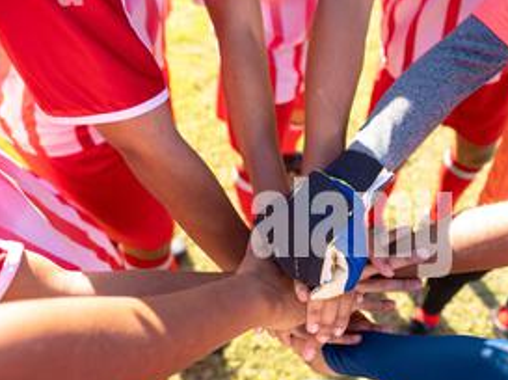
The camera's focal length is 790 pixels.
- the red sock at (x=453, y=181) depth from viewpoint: 226 cm
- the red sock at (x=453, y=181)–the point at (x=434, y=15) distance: 53 cm
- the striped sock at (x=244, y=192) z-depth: 214 cm
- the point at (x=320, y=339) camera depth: 151 cm
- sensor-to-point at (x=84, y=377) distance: 105 cm
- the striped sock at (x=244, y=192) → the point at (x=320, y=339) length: 75 cm
